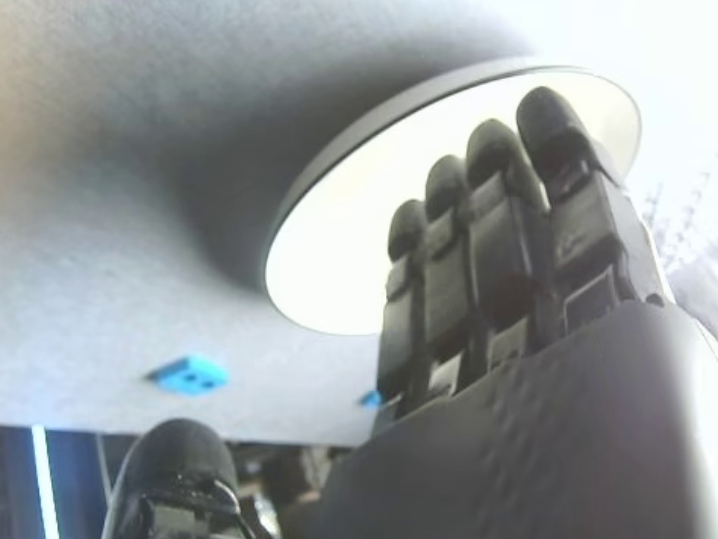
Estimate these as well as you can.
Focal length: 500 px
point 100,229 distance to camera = 21.2 centimetres
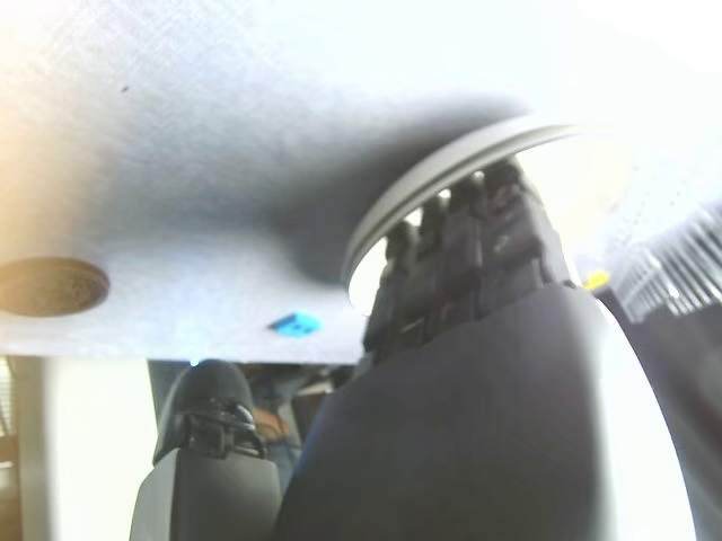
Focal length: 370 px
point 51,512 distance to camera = 39.3 centimetres
